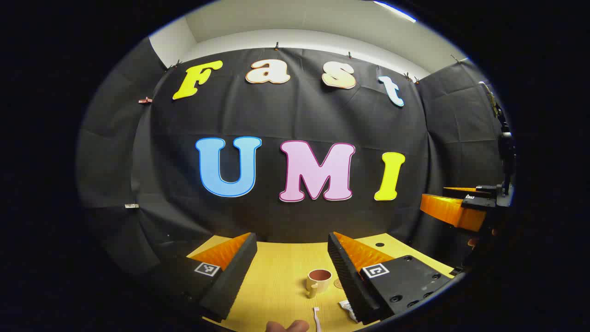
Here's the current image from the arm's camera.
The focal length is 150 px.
Please report the distance between the lens and the yellow wooden desktop at pixel [276, 276]. Tell me briefly. Roughly 0.427 m.
Say the depth of the point at [222, 85]. Tell me briefly. Depth: 0.605 m.
What's the camera's distance to the point at [353, 228]? Tell me briefly. About 0.716 m from the camera.
How far apart, point to point, are the point at [222, 85] and the yellow wooden desktop at pixel [276, 276]? Tell me briefly. It's about 1.052 m.
Estimate depth: the point at [373, 149]. Tell me briefly. 0.691 m or so.
How far are the point at [417, 161] and the point at [353, 228] from each other? Tell me briefly. 0.633 m
From where this photo was taken, how far away is the point at [258, 102]? Tell me briefly. That's 0.642 m.
Between the point at [258, 102] and the point at [245, 74], how far is it? Tell me briefly. My estimate is 0.230 m.
